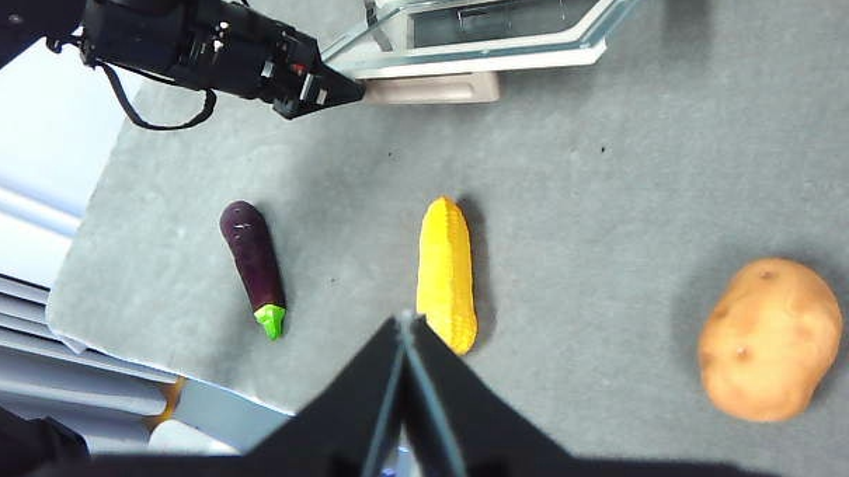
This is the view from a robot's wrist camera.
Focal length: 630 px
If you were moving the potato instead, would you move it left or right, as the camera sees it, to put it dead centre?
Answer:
Left
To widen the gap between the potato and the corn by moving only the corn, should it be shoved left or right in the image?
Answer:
Left
